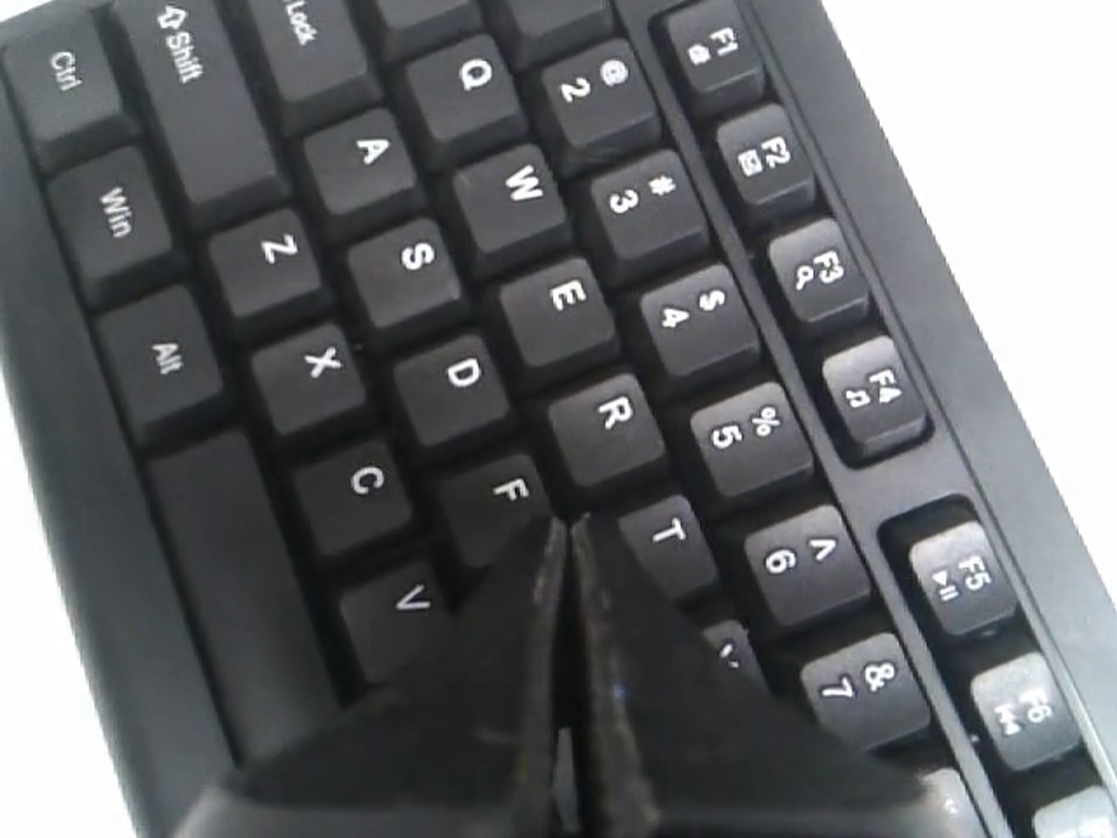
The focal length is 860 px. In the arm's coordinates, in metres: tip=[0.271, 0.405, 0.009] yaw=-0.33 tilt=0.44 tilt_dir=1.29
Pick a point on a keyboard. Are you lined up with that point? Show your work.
Keyboard: pixel (377, 283)
Going straight down, the gripper lands at: (568, 620)
Gap right in the image ≈ -0.029 m
Gap up in the image ≈ 0.049 m
Image right, in the arm's axes = (cos(yaw), sin(yaw)) = (cos(-0.33), sin(-0.33)) = (0.946, -0.324)
Image up, in the arm's axes = (-sin(yaw), cos(yaw)) = (0.324, 0.946)
Move = gap right × image right + gap up × image up = -0.029 × (0.946, -0.324) + 0.049 × (0.324, 0.946) = (-0.012, 0.056) m
Goal = tip + move = (0.271, 0.405) + (-0.012, 0.056) = (0.259, 0.461) m
Distance to move = √((-0.012)² + 0.056²) = 0.057 m
Lined up (within 0.02 m)? 0.057 ≥ 0.02, so no
